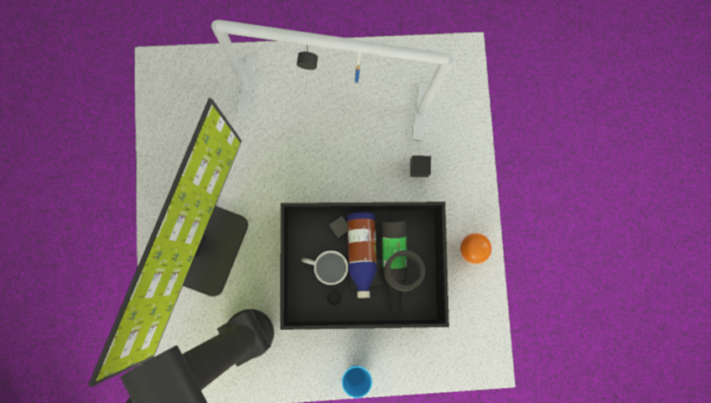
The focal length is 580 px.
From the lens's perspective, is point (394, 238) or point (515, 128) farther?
point (515, 128)

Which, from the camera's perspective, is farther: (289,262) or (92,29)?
(92,29)

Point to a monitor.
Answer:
(179, 248)

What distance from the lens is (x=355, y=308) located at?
1.477 m

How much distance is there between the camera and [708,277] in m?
2.459

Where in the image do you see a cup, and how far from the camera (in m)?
(356, 381), 1.454 m

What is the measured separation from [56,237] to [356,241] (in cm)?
158.8

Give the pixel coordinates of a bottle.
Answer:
[398, 264]

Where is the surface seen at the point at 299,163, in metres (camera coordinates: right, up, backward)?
(-0.147, 0.101, -1.522)

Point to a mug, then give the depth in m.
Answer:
(329,267), 1.484 m

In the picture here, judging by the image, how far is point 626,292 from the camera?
8.003 feet

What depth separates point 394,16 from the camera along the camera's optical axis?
255.5 cm

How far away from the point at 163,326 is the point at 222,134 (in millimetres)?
475

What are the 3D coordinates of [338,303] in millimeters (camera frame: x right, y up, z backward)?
(-43, -258, -1455)

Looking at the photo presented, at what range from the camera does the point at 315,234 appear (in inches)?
58.93

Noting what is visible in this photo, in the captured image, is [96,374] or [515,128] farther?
[515,128]

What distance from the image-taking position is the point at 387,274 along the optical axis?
1373 mm

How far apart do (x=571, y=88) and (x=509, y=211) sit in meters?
0.620

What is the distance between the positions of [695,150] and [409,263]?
174.3 centimetres

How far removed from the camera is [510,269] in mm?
2435

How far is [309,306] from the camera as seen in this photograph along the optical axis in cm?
147.4
